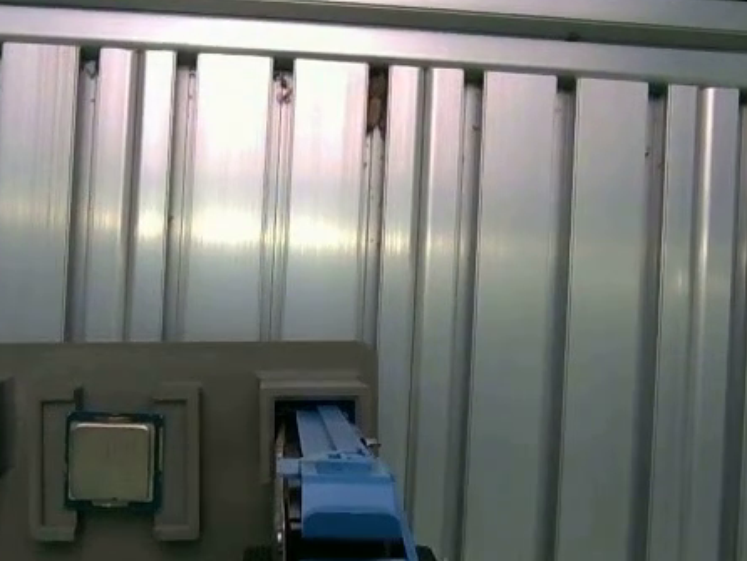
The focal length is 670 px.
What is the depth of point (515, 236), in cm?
28.0
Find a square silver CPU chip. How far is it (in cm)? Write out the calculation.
Location: (113, 451)
Edge pixels: (109, 507), (114, 416)
Size in pixels = sqrt((114 - 109)^2 + (507 - 416)^2) = 91 px
True size ≈ 3.5 cm
Depth = focal length * true size / size in pixels = 670 * 3.5 / 91 = 25.8 cm
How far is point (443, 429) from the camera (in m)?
0.278
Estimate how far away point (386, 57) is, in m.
0.277
